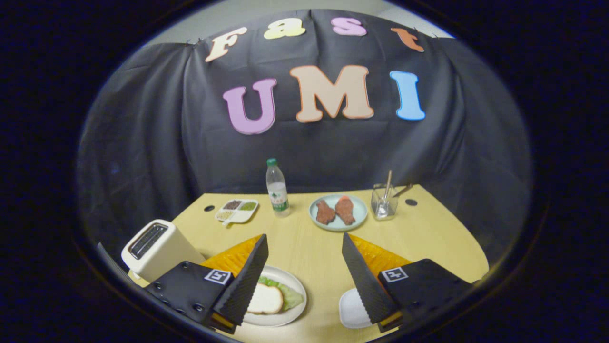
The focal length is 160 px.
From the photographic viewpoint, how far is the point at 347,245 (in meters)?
0.125

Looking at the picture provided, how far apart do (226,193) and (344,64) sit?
1019 mm

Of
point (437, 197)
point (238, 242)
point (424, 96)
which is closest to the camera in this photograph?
point (238, 242)

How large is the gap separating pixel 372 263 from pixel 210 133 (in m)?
0.909

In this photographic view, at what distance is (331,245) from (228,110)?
0.810 metres

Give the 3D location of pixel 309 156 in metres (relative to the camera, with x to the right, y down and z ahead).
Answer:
(0.002, -0.118, 0.730)

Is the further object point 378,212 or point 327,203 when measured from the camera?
point 327,203

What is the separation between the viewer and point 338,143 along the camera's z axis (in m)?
0.696

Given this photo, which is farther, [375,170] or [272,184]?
[375,170]

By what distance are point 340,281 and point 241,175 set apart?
730mm

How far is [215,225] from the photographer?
0.493m

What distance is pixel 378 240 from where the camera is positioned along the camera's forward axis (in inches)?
15.80

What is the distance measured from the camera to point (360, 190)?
73.7cm

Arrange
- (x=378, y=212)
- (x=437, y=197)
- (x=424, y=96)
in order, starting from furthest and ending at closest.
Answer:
1. (x=437, y=197)
2. (x=424, y=96)
3. (x=378, y=212)

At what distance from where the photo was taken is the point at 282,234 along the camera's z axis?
1.509 ft

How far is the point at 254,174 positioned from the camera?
78.3cm

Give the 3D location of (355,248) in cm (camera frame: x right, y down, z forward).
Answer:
(3.7, 6.4, 10.7)

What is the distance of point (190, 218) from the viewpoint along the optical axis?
0.519m

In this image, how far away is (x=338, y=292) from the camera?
0.245m

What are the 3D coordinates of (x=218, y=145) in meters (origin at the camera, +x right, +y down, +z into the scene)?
(-0.483, -0.201, 0.723)

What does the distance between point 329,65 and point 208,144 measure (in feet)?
2.564

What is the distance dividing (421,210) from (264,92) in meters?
0.917
